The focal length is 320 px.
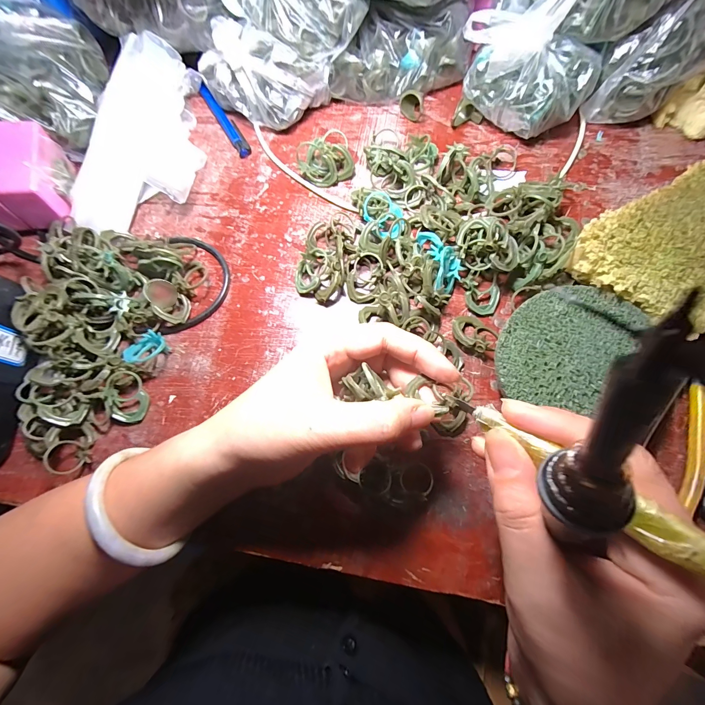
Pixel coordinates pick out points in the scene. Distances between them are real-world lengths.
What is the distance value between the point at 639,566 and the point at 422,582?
139 millimetres

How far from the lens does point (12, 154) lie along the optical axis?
9.82 inches

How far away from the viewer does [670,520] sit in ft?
0.343

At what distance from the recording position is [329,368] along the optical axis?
18.2 cm

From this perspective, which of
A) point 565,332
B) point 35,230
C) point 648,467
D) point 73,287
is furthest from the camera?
point 35,230

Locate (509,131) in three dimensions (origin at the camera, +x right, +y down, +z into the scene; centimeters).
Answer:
(14.3, -20.2, 29.4)

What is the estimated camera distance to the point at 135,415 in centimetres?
24.4

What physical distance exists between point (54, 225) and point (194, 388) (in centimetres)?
19.2

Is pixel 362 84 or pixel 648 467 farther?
pixel 362 84

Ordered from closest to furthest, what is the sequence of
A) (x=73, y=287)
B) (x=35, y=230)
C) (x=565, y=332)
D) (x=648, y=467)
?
1. (x=648, y=467)
2. (x=565, y=332)
3. (x=73, y=287)
4. (x=35, y=230)

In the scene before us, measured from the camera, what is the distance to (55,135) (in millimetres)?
275

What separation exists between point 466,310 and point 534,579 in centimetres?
18.5

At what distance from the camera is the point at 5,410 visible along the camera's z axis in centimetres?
22.9

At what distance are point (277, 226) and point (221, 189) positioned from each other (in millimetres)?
67

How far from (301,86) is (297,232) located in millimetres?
125

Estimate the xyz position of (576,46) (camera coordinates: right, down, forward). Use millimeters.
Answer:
(177, -241, 254)

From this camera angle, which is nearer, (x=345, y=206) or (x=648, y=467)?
(x=648, y=467)

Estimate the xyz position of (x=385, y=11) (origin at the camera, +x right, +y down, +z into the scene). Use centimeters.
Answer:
(2.9, -29.2, 27.6)

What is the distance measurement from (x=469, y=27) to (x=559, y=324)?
26.0cm

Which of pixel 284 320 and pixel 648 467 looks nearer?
pixel 648 467

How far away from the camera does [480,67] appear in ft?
0.889

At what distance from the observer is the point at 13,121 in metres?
0.260

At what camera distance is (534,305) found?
0.752 ft
